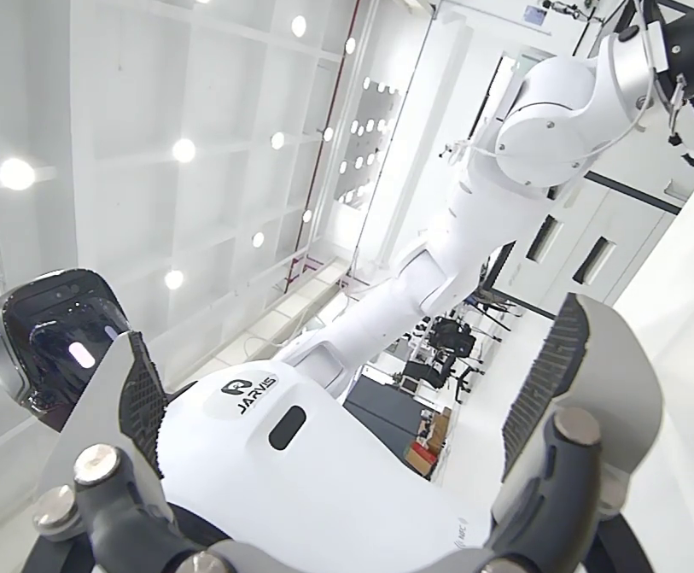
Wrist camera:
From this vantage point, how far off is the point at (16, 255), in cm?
Looks like 402.5 centimetres.

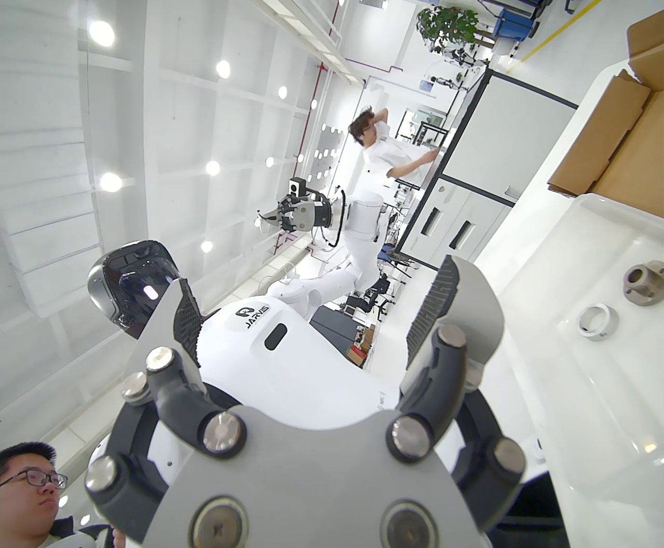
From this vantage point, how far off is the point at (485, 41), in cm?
Looks like 383.3 centimetres.

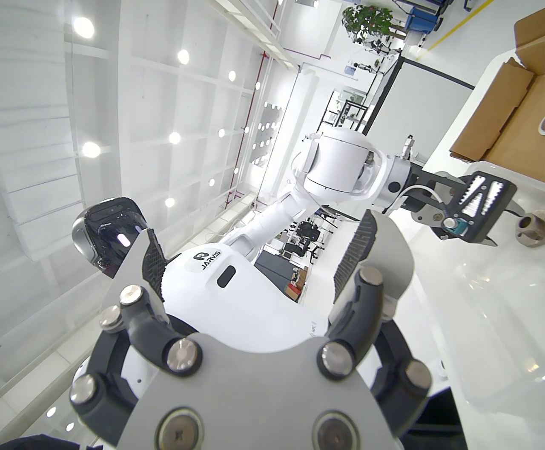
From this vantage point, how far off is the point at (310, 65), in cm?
Looks like 573.7 centimetres.

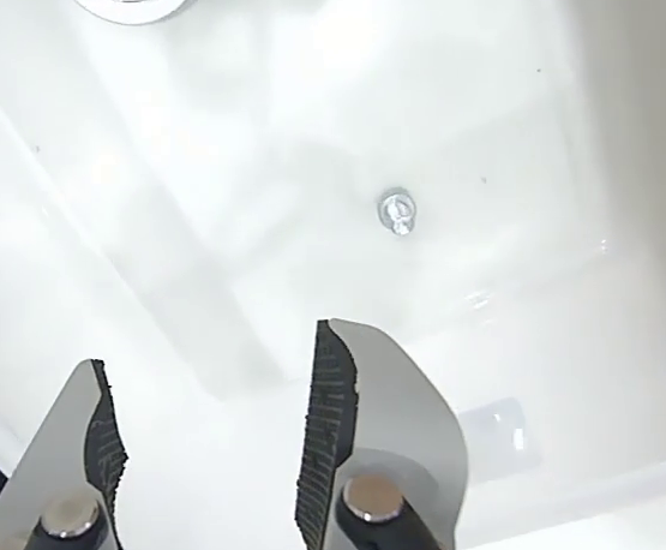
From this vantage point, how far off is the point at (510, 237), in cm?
Looks like 21.5 centimetres.

